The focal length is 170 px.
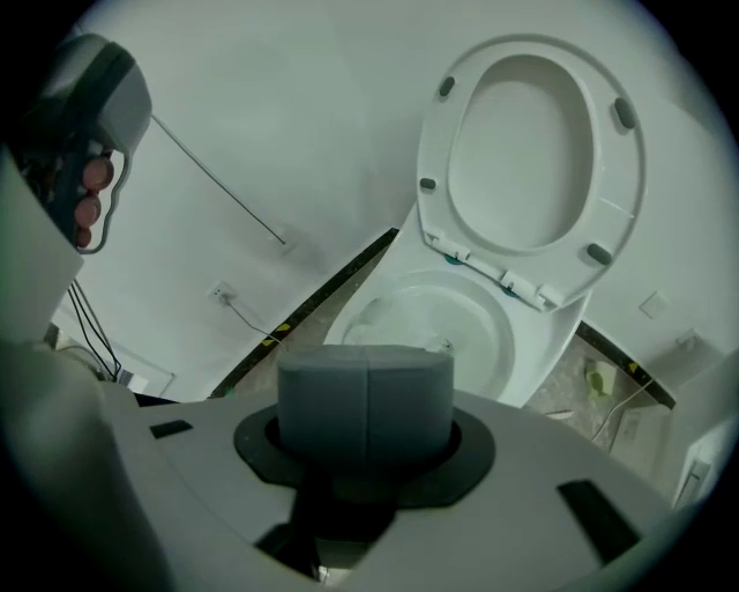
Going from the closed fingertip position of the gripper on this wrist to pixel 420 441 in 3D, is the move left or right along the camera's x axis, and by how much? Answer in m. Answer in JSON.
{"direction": "right", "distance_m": 0.028}

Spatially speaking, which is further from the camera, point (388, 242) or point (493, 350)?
point (388, 242)

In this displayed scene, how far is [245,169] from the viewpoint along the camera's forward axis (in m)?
0.449

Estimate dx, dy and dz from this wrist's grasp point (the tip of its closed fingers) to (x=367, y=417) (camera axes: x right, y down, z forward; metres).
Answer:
(0.007, -0.008, -0.051)

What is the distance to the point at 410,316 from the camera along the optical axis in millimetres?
470

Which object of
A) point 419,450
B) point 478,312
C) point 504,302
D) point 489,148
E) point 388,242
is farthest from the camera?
point 388,242

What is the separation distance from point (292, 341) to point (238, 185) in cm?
75.8

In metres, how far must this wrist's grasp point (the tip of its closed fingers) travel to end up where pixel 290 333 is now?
0.928

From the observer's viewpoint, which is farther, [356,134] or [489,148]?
[356,134]

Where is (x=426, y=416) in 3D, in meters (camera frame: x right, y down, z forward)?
(0.022, 0.047, 0.057)

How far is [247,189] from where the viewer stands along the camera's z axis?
19.27 inches

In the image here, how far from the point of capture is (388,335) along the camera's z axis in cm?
44.9

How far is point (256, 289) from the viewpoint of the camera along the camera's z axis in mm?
694

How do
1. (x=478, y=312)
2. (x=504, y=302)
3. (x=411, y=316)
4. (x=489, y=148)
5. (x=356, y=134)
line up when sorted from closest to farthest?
1. (x=489, y=148)
2. (x=504, y=302)
3. (x=478, y=312)
4. (x=411, y=316)
5. (x=356, y=134)

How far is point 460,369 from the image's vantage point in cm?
38.0

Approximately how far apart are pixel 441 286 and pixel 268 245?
26.00 inches

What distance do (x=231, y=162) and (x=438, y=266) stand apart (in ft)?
2.370

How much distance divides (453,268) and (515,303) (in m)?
0.151

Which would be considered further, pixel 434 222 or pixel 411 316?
pixel 411 316

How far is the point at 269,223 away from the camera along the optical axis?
60.7 cm

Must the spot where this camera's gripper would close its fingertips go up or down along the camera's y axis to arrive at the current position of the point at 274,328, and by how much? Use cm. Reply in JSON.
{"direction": "down", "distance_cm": 13.0}

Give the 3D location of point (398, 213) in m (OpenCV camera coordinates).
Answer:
(0.170, -0.458, 0.932)

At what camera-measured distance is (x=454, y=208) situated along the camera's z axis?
30.1cm

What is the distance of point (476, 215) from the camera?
28.0 cm

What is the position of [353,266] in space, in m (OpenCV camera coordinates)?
(-0.088, -0.159, 1.001)

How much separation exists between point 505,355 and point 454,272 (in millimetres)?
202

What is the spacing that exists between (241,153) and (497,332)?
89.5cm
